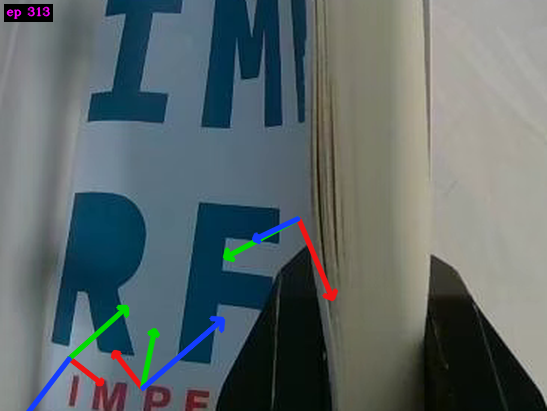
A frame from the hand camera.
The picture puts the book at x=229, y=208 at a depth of 15.2 cm.
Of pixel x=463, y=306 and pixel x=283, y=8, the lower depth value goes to pixel x=463, y=306.
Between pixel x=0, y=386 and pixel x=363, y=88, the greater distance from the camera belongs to pixel x=0, y=386.
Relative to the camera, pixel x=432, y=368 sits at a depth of 7.1 cm.
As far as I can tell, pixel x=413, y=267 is 7.2 cm from the camera.
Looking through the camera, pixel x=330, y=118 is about 7.3 cm away.
